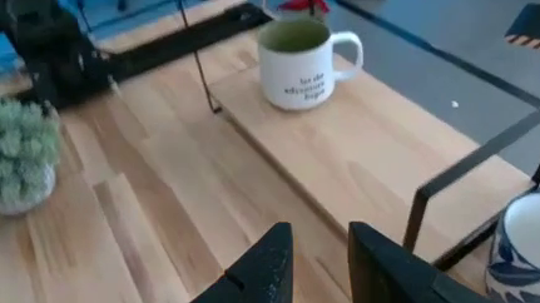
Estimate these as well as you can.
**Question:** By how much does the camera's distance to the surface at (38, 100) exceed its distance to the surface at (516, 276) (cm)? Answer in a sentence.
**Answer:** Behind the surface at (516, 276), at a greater camera distance, sits the surface at (38, 100), by 39.7 cm.

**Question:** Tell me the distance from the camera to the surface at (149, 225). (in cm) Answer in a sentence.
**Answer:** Measured from the camera, the surface at (149, 225) is 50.2 cm away.

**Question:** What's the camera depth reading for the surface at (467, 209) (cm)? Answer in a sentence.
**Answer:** Seen from the camera, the surface at (467, 209) lies at a depth of 40.5 cm.

